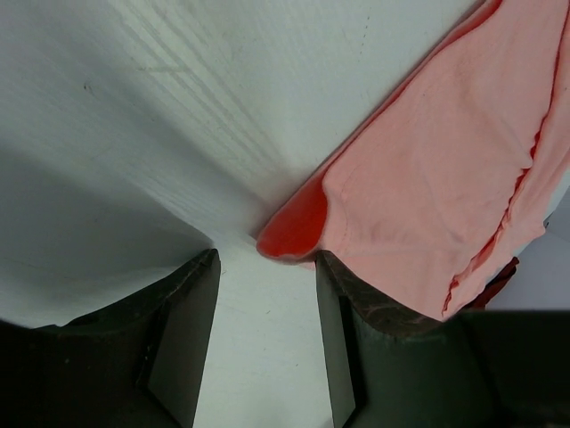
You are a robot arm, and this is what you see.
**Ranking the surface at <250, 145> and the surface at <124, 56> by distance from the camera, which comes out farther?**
surface at <250, 145>

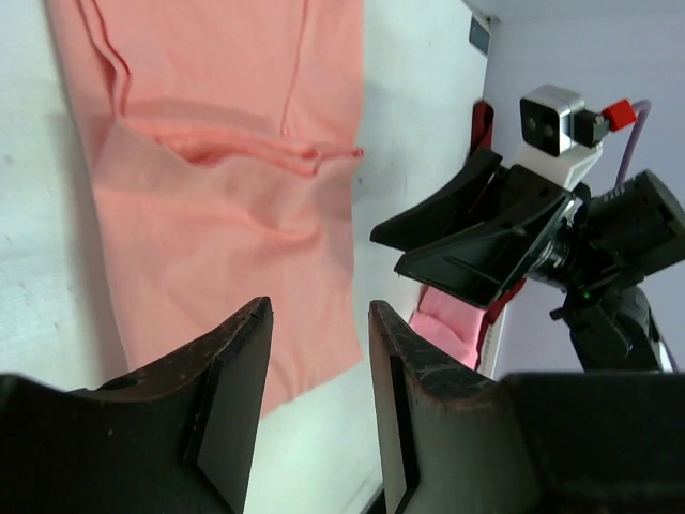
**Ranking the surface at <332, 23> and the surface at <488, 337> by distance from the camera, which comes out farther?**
surface at <488, 337>

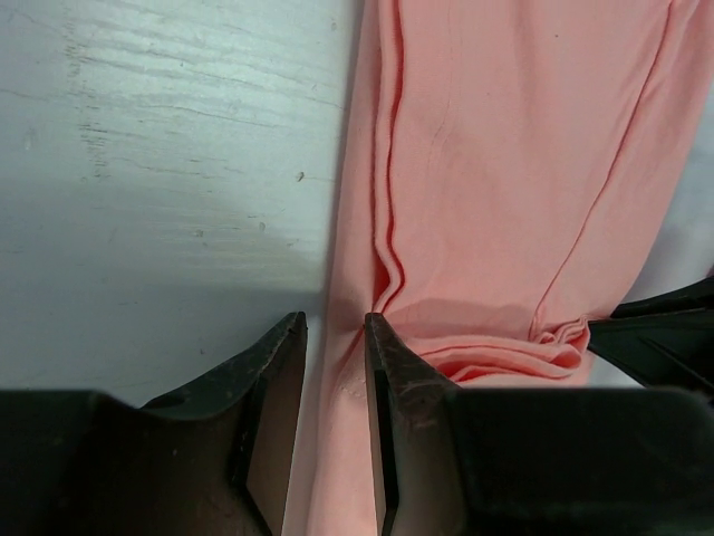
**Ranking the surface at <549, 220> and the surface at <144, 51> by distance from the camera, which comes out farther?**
surface at <549, 220>

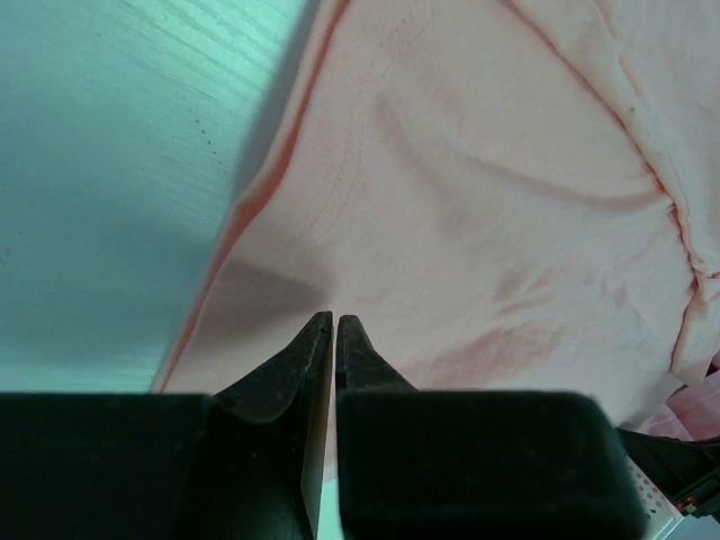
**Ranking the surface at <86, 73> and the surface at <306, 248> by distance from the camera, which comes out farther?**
surface at <306, 248>

